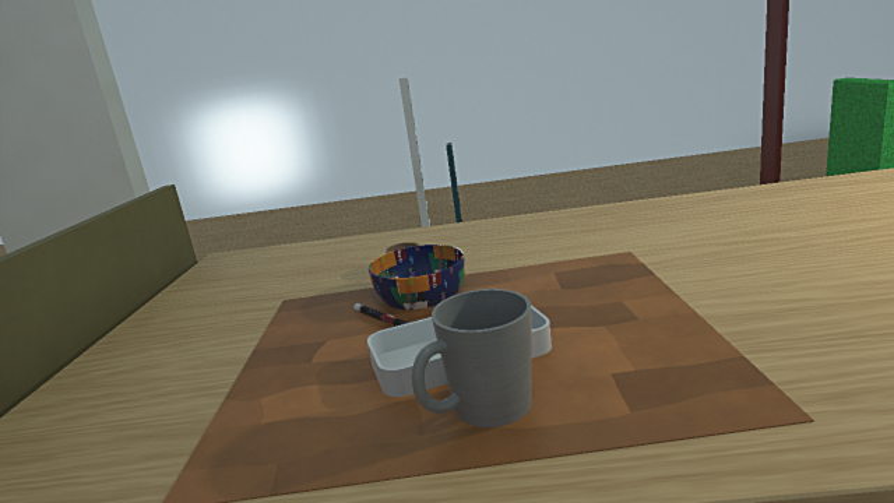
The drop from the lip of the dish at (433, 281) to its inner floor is 0.04 metres.
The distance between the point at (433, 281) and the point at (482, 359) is 0.25 metres.
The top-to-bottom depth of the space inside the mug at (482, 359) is 0.09 metres.
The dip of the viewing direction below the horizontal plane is 18°.
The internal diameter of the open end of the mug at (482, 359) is 0.07 metres.
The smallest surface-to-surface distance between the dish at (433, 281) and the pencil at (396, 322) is 0.02 metres.
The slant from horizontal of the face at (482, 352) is 86°.
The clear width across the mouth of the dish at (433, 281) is 0.12 metres.
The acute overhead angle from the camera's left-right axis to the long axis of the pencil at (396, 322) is 47°.
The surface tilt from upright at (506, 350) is 4°.
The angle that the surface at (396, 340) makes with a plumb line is 0°.
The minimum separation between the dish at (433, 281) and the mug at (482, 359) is 0.18 metres.
